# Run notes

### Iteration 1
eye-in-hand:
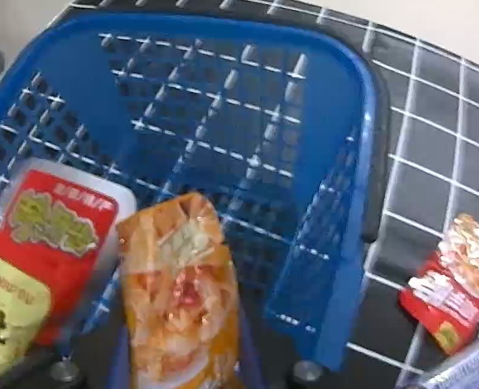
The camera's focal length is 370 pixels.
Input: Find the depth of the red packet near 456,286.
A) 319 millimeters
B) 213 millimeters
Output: B) 213 millimeters
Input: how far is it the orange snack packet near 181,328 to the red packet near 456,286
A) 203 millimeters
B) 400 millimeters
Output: A) 203 millimeters
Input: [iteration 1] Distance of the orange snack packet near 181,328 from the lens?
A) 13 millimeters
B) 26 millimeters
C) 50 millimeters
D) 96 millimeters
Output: D) 96 millimeters
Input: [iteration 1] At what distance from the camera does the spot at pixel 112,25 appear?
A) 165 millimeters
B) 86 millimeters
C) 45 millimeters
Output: A) 165 millimeters

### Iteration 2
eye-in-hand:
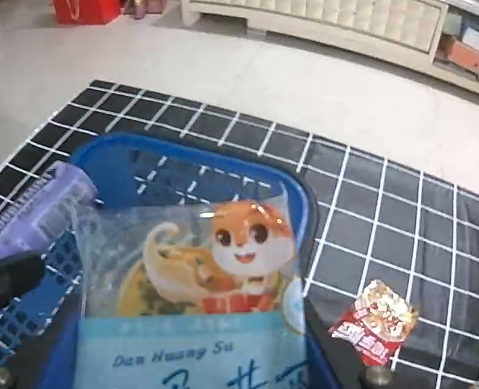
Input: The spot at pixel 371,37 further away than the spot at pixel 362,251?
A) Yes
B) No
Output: A) Yes

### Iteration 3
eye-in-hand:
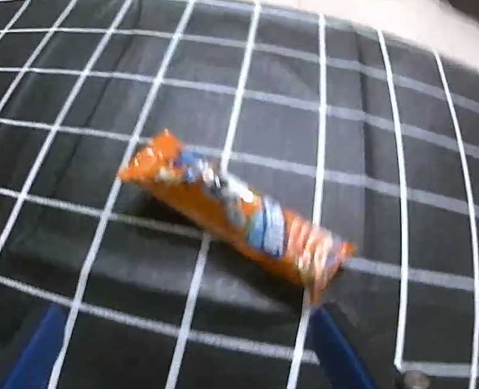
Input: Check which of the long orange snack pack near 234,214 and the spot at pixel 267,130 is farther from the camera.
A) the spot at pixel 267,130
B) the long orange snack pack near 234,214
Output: A) the spot at pixel 267,130

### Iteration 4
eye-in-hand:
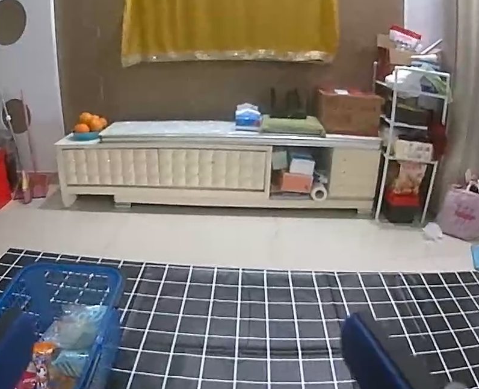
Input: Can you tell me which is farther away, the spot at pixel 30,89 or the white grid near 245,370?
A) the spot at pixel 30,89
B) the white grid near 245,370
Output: A) the spot at pixel 30,89
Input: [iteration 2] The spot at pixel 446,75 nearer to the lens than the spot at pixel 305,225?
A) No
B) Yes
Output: A) No
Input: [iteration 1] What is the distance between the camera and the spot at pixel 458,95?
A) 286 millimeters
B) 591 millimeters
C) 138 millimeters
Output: A) 286 millimeters
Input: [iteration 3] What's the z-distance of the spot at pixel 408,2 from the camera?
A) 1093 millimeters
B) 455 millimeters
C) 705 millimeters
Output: A) 1093 millimeters
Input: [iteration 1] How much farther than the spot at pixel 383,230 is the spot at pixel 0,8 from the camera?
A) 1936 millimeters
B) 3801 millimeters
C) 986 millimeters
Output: C) 986 millimeters
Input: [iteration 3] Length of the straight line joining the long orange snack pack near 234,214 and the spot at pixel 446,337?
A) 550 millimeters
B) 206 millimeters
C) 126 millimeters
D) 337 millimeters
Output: C) 126 millimeters
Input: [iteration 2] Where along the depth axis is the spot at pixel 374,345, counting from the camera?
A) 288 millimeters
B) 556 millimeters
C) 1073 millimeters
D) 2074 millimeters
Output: A) 288 millimeters
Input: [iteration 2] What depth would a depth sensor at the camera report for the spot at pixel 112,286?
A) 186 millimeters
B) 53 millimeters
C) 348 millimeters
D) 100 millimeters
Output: D) 100 millimeters
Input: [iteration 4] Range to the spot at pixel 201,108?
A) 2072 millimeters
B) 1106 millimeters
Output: A) 2072 millimeters
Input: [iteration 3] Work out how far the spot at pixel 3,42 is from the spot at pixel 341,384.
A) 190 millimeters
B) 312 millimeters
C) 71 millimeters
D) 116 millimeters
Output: B) 312 millimeters
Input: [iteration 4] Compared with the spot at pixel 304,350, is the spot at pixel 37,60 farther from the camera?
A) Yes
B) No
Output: A) Yes
